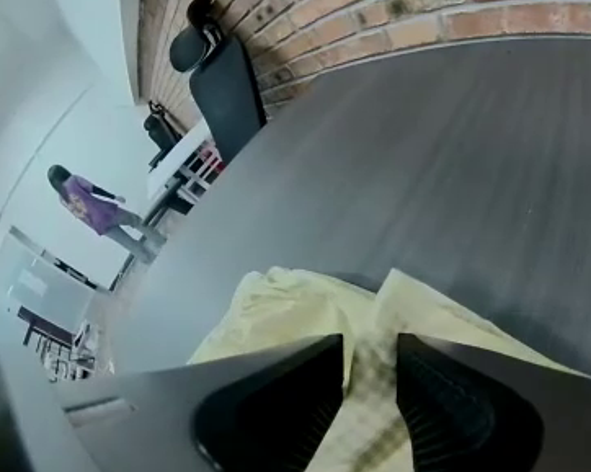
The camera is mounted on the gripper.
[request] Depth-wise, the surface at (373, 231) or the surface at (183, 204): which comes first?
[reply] surface at (373, 231)
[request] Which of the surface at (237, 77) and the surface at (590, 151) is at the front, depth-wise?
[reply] surface at (590, 151)
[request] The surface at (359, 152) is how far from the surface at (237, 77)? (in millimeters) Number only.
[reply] 549
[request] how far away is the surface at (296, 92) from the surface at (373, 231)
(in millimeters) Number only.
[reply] 701
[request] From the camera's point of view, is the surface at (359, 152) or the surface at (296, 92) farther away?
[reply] surface at (296, 92)
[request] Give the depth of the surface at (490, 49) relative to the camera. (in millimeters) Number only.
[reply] 216
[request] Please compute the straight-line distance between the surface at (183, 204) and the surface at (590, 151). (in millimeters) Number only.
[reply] 1229
